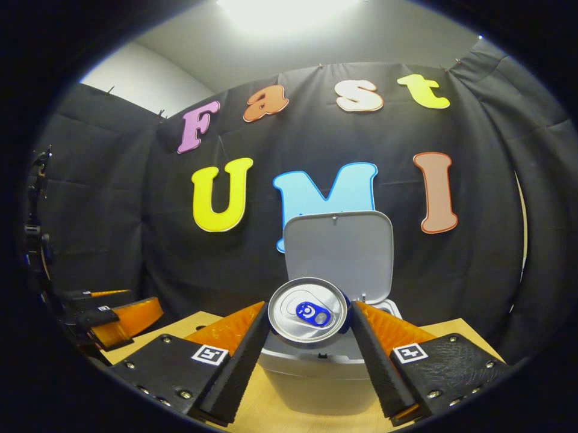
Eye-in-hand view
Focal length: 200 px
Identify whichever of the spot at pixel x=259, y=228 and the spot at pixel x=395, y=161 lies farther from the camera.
The spot at pixel x=259, y=228

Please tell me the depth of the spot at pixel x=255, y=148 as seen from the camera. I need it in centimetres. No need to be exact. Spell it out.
Seventy centimetres

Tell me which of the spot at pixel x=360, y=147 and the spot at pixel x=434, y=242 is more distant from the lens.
The spot at pixel x=360, y=147

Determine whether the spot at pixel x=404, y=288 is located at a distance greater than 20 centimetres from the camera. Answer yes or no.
Yes

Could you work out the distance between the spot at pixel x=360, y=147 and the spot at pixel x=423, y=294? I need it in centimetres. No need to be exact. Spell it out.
Sixty centimetres

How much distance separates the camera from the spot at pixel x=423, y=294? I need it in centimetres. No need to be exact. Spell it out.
Forty-seven centimetres

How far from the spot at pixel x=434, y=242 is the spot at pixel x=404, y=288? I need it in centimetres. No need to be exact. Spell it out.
Twenty centimetres

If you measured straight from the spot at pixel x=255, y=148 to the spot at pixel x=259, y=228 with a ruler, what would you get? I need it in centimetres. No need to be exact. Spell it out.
Thirty-five centimetres

